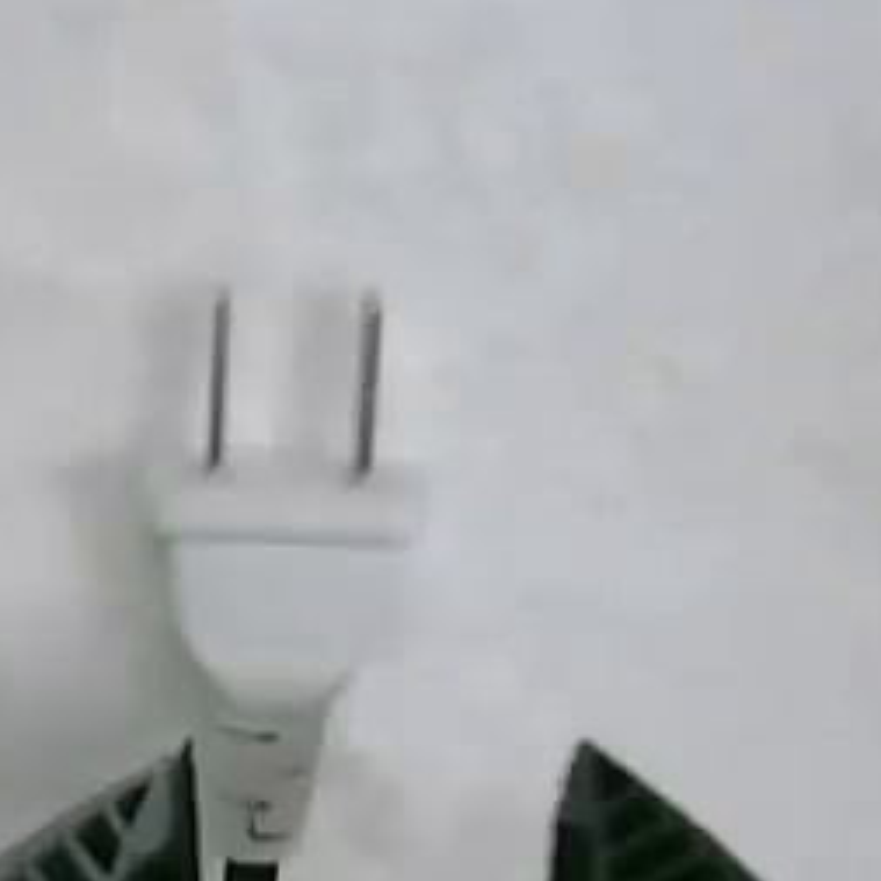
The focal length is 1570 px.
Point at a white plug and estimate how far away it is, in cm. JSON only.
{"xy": [287, 555], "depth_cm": 14.2}
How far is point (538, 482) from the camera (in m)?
0.150
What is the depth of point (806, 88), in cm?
13.2
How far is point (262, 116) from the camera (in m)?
0.134
